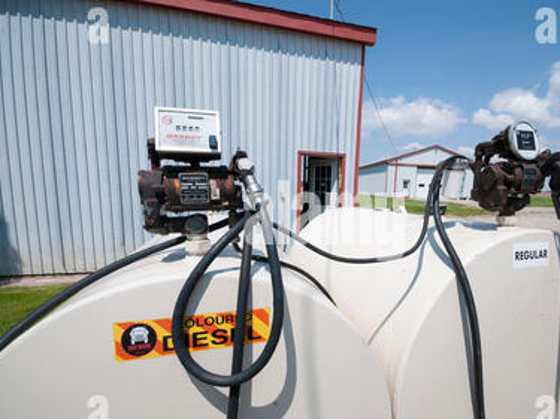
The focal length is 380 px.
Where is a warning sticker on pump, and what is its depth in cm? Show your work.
Location: (194, 334)
Edge pixels: (115, 342), (269, 324)
Span in the image = √((269 − 115)² + (342 − 324)²) = 155 px
Actual span ≈ 44.5 cm
Depth = focal length × actual span / span in the image = 380 × 44.5 / 155 = 109.1 cm
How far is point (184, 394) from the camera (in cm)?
110.8
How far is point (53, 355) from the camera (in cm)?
102.3
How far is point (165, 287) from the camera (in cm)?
108.1
